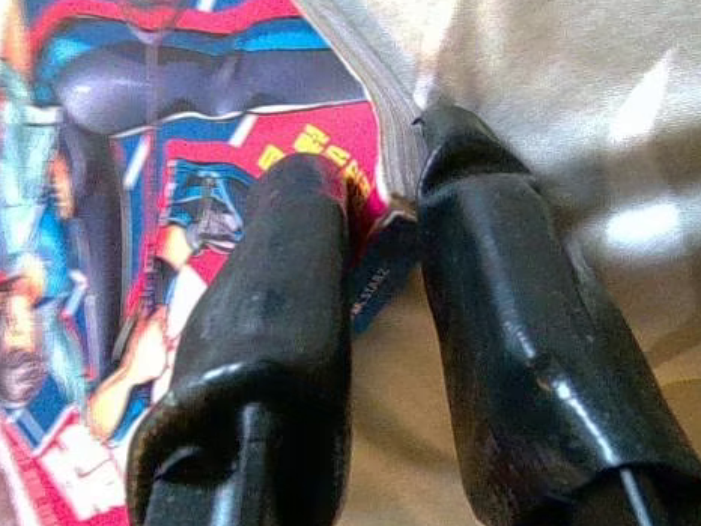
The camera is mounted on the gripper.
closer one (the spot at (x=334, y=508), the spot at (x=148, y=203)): the spot at (x=334, y=508)
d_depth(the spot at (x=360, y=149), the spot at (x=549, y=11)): 22 millimeters
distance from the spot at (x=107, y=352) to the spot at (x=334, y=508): 138 millimeters
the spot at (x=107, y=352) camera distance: 186 millimeters
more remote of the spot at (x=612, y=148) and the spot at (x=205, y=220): the spot at (x=205, y=220)
